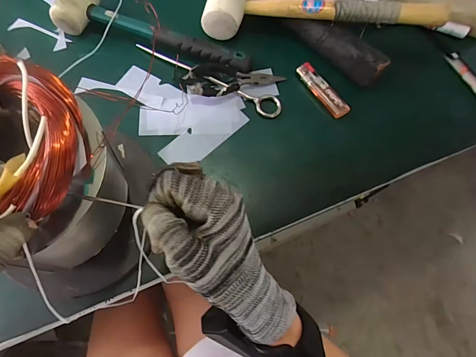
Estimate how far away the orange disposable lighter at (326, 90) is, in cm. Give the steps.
Edge pixels: (299, 66), (344, 115)
Actual size ≈ 8.9 cm
Size in pixels = √((344 − 299)² + (115 − 66)²) = 67 px
Focal length ≈ 310 px
Distance = focal length × actual size / size in pixels = 310 × 8.9 / 67 = 41.2 cm
